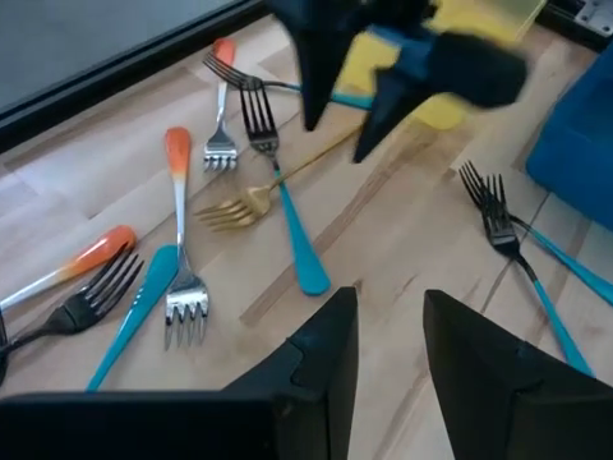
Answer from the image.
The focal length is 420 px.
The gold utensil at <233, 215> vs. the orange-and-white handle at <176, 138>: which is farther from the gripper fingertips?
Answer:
The orange-and-white handle.
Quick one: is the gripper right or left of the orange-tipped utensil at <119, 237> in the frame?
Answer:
Right.
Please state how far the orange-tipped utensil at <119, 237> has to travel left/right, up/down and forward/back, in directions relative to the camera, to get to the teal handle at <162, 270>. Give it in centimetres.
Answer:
3.4 cm to the right, then 2.2 cm down, then 0.7 cm back.
